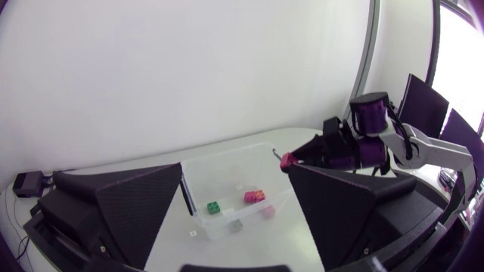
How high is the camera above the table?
It's 484 millimetres up.
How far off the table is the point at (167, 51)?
It's 413 millimetres up.
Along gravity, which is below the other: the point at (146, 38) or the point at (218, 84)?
The point at (218, 84) is lower.
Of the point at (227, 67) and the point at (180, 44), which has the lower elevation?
The point at (227, 67) is lower.
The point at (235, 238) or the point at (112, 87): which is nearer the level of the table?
The point at (235, 238) is lower.
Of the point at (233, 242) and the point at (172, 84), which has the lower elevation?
The point at (233, 242) is lower.
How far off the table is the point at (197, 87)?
It's 270 millimetres up.
